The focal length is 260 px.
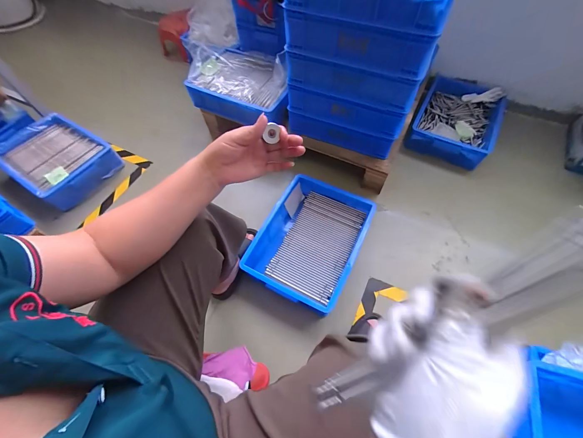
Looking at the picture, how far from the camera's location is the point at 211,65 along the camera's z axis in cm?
115.4

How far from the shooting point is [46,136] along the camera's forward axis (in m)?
1.15

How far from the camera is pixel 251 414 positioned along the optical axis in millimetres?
364

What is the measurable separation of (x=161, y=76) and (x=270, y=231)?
157.6cm

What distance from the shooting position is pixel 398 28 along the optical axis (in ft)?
2.04

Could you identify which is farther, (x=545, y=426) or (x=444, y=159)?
(x=444, y=159)

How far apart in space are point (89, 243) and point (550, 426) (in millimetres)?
1007

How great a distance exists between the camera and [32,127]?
114.2cm

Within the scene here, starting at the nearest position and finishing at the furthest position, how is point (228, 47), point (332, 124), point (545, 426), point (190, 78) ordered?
point (545, 426) < point (332, 124) < point (190, 78) < point (228, 47)

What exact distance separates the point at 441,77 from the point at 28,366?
1577mm

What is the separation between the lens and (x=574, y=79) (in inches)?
40.85

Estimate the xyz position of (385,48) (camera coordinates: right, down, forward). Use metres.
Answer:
(0.254, -0.460, 0.688)

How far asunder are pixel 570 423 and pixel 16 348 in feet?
3.30

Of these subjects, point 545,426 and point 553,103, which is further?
point 553,103

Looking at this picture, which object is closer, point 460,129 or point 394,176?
point 460,129

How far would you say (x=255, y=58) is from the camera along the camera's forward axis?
1.15 meters

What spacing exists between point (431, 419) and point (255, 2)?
1312 mm

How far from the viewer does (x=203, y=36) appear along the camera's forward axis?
126.5 cm

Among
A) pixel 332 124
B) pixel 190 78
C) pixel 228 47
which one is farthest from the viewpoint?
pixel 228 47

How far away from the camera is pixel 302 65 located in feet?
2.67

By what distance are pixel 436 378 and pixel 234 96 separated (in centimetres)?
110.4

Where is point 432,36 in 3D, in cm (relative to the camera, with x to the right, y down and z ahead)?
(32.6, -42.2, 59.1)

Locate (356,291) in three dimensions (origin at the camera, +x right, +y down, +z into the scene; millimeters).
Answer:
(231, 258, 911)
